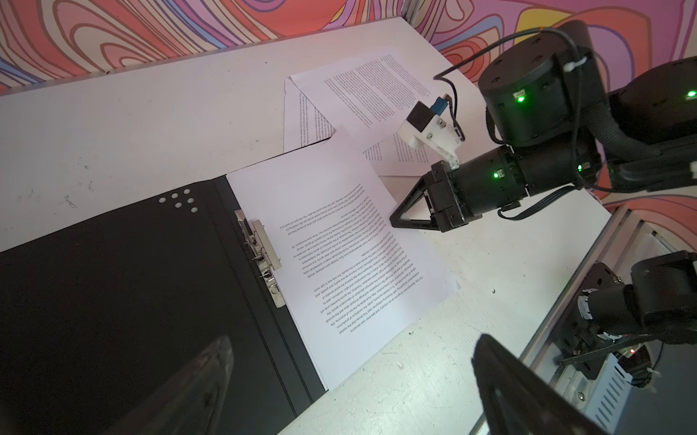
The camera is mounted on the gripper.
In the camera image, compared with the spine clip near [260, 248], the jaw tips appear lower.
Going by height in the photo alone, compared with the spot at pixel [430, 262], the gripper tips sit lower.
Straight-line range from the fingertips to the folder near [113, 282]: 12.9 inches.
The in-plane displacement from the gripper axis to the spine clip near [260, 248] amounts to 4.7 inches left and 3.9 inches down.
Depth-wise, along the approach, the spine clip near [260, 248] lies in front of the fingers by 8.5 inches.
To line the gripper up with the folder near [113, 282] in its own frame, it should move 10.6 inches left and 4.0 inches down.
